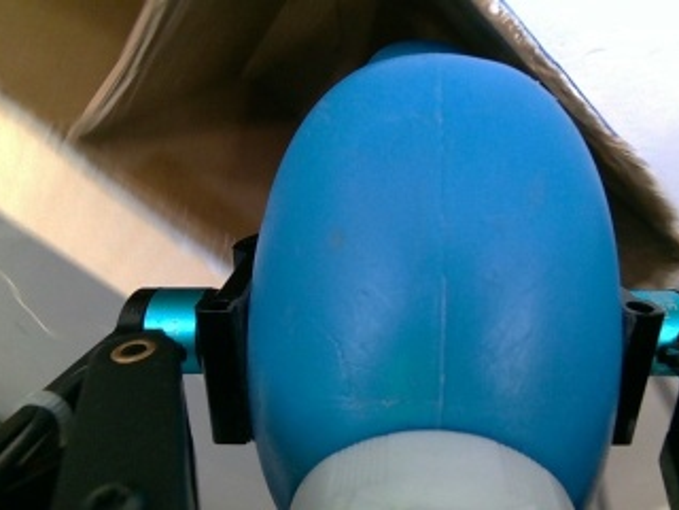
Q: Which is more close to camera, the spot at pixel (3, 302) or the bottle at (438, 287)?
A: The bottle at (438, 287).
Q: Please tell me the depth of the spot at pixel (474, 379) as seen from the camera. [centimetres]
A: 6.1 centimetres.
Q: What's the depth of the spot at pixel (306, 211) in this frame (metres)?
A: 0.072 metres.
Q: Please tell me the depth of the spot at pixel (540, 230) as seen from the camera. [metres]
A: 0.065 metres.
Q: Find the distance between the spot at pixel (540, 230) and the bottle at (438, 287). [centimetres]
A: 1.8 centimetres.
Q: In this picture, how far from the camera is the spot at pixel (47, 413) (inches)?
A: 2.8 inches.
